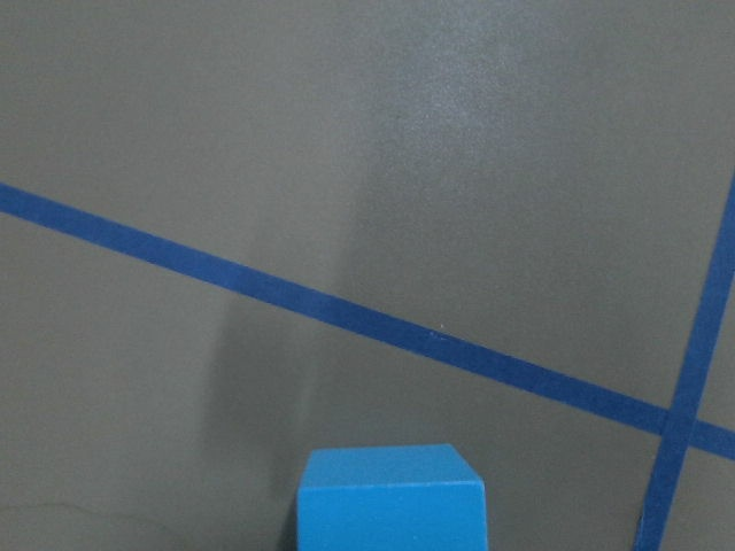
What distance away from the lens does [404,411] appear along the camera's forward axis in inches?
7.15

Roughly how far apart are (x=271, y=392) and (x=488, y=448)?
0.08 meters

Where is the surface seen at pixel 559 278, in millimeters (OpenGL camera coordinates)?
(69, -2, -189)

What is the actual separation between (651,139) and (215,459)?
193mm

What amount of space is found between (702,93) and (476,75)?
0.284 feet

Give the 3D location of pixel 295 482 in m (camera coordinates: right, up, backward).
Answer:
(-0.024, -0.070, -0.177)

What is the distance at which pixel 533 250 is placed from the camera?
0.19 metres

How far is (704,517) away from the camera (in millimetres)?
184

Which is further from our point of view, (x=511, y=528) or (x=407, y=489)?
(x=511, y=528)

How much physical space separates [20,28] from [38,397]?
0.426ft

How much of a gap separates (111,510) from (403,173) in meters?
0.15

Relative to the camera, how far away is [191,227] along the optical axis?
0.603ft

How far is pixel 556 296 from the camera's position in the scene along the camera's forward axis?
18.8 cm

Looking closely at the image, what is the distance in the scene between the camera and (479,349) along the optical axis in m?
0.18

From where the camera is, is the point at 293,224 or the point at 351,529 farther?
the point at 293,224

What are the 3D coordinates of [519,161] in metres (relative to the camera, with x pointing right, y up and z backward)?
(0.055, 0.041, -0.192)

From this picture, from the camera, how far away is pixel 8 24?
0.19m

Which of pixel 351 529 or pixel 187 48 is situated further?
pixel 187 48

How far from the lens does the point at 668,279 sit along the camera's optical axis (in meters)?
0.19

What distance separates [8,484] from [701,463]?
0.23 metres

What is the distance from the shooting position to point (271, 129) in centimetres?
18.9
